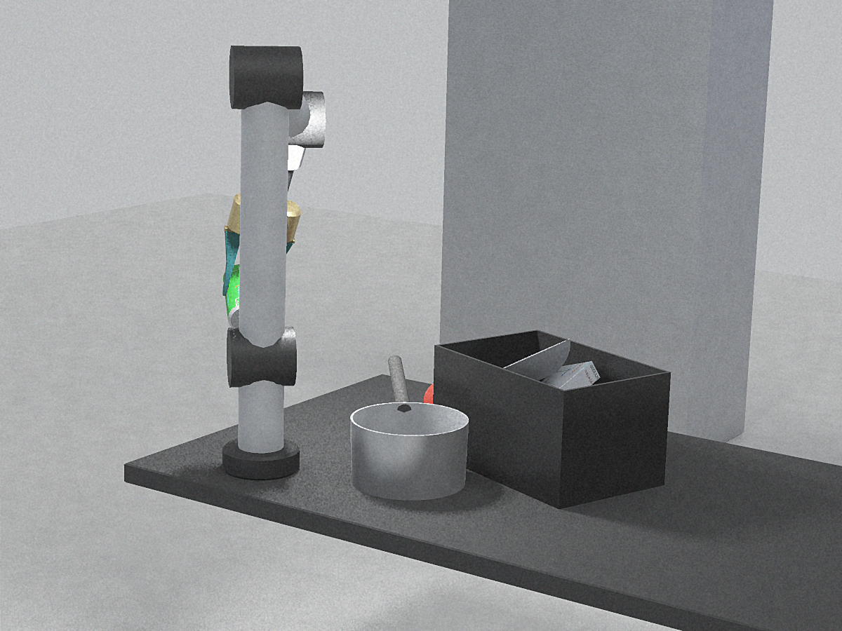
In the real scene, the bowl at (542, 362) and the pot at (408, 455) are separated by 0.25 metres, point to point.
In this image, the depth of the pot at (408, 455) is roughly 2.42 metres.
From where the picture was taken, the bowl at (542, 362) is about 2.51 metres away.
The range from the camera to the spot at pixel (768, 463) is 2.64 metres.
The distance from the camera to the spot at pixel (569, 456) is 2.40 metres.
